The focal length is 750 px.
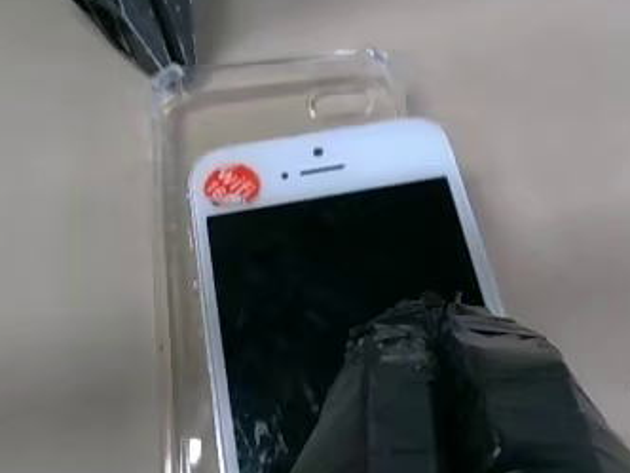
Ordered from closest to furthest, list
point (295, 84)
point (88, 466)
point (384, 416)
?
point (384, 416) → point (88, 466) → point (295, 84)

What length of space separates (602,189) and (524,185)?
0.059 ft

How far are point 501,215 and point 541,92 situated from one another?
38mm

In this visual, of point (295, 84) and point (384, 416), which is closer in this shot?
point (384, 416)

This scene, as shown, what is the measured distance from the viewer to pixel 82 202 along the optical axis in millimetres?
166

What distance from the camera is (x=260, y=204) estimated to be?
155 millimetres

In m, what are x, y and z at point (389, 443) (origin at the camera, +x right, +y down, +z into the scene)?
(0.006, 0.018, 0.063)

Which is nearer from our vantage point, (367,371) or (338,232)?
(367,371)

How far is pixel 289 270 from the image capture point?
0.148 meters

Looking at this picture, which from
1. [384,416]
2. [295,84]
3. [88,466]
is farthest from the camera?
[295,84]

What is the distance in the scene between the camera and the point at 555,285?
0.155 meters

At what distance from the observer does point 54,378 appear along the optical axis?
5.86 inches

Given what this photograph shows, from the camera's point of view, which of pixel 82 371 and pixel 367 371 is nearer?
pixel 367 371

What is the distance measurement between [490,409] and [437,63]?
0.135 m

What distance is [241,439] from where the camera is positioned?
13.4 centimetres

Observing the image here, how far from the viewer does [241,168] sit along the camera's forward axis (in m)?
0.158

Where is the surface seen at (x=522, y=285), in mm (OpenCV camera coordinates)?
(44, 10, 155)

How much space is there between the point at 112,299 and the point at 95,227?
0.017 meters

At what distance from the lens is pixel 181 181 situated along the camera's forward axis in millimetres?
169

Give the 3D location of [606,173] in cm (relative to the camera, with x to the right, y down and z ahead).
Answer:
(6.7, -1.4, 17.0)

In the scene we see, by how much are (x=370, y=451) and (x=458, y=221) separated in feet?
0.318

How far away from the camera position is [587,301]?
0.503 feet

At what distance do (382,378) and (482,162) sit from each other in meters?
0.109
